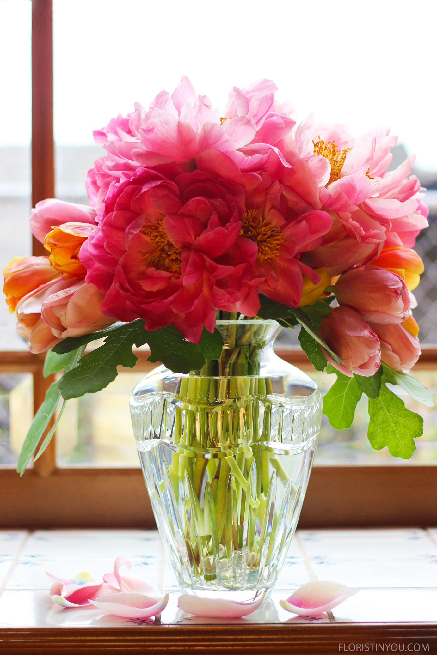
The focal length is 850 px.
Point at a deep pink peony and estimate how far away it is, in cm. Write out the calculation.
Location: (171, 249)
Opposite edges: (129, 320), (212, 177)
Size in pixels = √((212 - 129)² + (320 - 177)²) = 165 px
True size ≈ 12.8 cm
Distance from the camera = focal length × true size / size in pixels = 850 × 12.8 / 165 = 65.9 cm
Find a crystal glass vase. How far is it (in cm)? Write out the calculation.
Location: (229, 461)
Opposite edges: (221, 597), (240, 319)
Size in pixels = √((240 - 221)² + (597 - 319)²) = 279 px
True size ≈ 24.7 cm
Distance from the camera = focal length × true size / size in pixels = 850 × 24.7 / 279 = 75.3 cm
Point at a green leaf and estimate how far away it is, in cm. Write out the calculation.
Location: (124, 356)
Opposite edges: (60, 380), (194, 343)
Size in pixels = √((194 - 60)² + (380 - 343)²) = 139 px
True size ≈ 11.5 cm
Distance from the camera = focal length × true size / size in pixels = 850 × 11.5 / 139 = 70.3 cm
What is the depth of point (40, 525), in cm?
106.0
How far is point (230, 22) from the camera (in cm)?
108.6
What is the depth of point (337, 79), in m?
1.088
